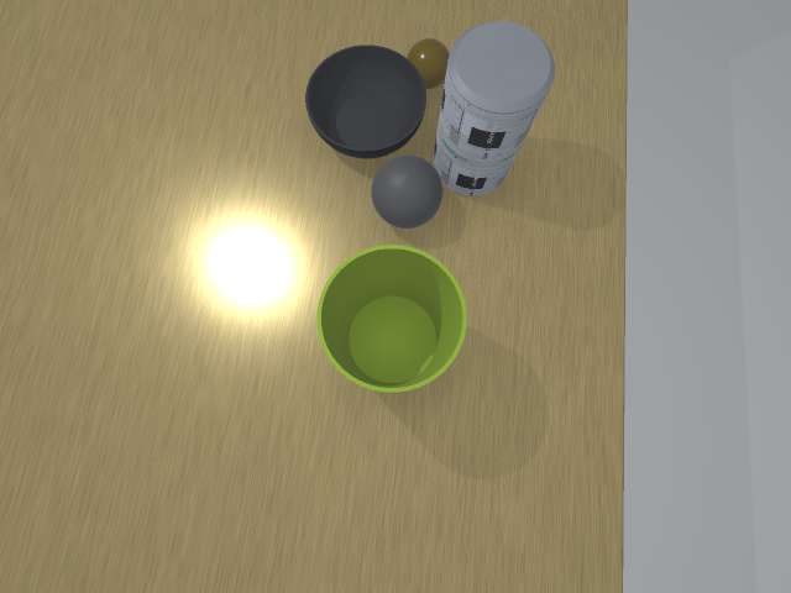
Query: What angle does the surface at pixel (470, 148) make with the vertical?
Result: Around 0°
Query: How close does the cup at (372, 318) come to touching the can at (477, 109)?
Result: Around 94 mm
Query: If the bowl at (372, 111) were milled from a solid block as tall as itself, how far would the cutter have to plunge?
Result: Around 35 mm
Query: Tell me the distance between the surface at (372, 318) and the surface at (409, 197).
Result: Around 97 mm
